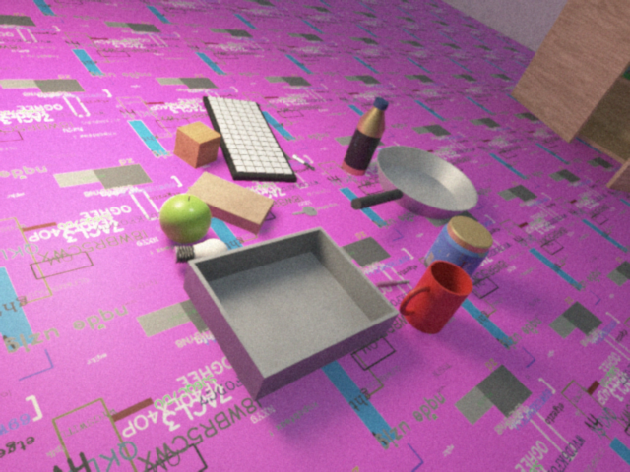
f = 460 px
range to the box at 232,203	768 millimetres
range to the bin at 285,307	662 millimetres
range to point 21,39	1004 millimetres
